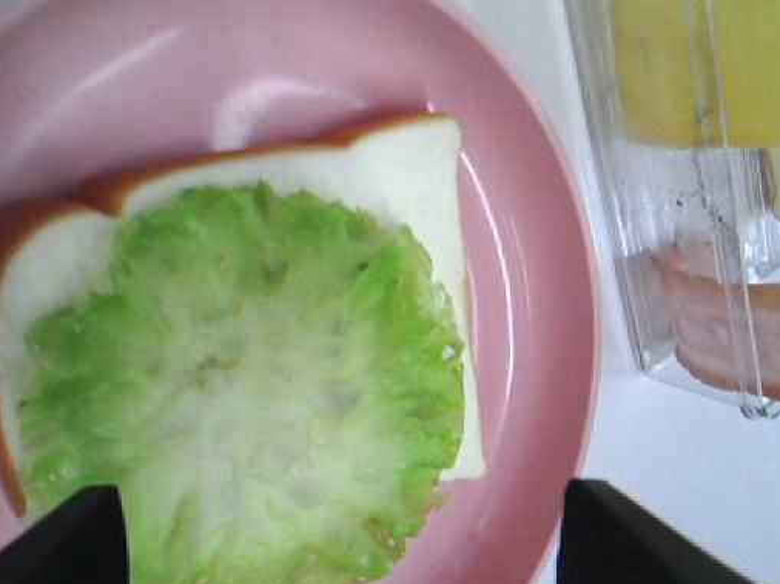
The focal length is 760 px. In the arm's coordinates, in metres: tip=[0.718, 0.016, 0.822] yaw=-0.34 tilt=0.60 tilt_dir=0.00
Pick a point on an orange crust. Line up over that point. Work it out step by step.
Orange crust: at (105, 193)
Going straight down, the gripper lands at: (180, 429)
Offset right in the image ≈ -0.012 m
Offset up in the image ≈ 0.053 m
Image right, in the arm's axes = (cos(yaw), sin(yaw)) = (cos(-0.34), sin(-0.34)) = (0.943, -0.333)
Image up, in the arm's axes = (-sin(yaw), cos(yaw)) = (0.333, 0.943)
Move = offset right × image right + offset up × image up = -0.012 × (0.943, -0.333) + 0.053 × (0.333, 0.943) = (0.006, 0.054) m
New position = tip + move = (0.718, 0.016) + (0.006, 0.054) = (0.724, 0.070) m
Distance to move = √(0.006² + 0.054²) = 0.054 m
Lined up before moving (within 0.02 m)? 0.054 ≥ 0.02, so no
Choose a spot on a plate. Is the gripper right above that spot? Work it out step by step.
Plate: at (71, 91)
Going straight down, the gripper lands at: (180, 429)
Offset right in the image ≈ -0.017 m
Offset up in the image ≈ 0.075 m
Image right, in the arm's axes = (cos(yaw), sin(yaw)) = (cos(-0.34), sin(-0.34)) = (0.943, -0.333)
Image up, in the arm's axes = (-sin(yaw), cos(yaw)) = (0.333, 0.943)
Move = offset right × image right + offset up × image up = -0.017 × (0.943, -0.333) + 0.075 × (0.333, 0.943) = (0.009, 0.076) m
New position = tip + move = (0.718, 0.016) + (0.009, 0.076) = (0.727, 0.092) m
Distance to move = √(0.009² + 0.076²) = 0.077 m
Lined up (within 0.02 m)? 0.077 ≥ 0.02, so no
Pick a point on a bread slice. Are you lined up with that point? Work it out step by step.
Bread slice: at (43, 258)
Going straight down, the gripper lands at: (180, 429)
Offset right in the image ≈ -0.027 m
Offset up in the image ≈ 0.039 m
Image right, in the arm's axes = (cos(yaw), sin(yaw)) = (cos(-0.34), sin(-0.34)) = (0.943, -0.333)
Image up, in the arm's axes = (-sin(yaw), cos(yaw)) = (0.333, 0.943)
Move = offset right × image right + offset up × image up = -0.027 × (0.943, -0.333) + 0.039 × (0.333, 0.943) = (-0.012, 0.046) m
New position = tip + move = (0.718, 0.016) + (-0.012, 0.046) = (0.706, 0.062) m
Distance to move = √((-0.012)² + 0.046²) = 0.048 m
Lined up (within 0.02 m)? 0.048 ≥ 0.02, so no
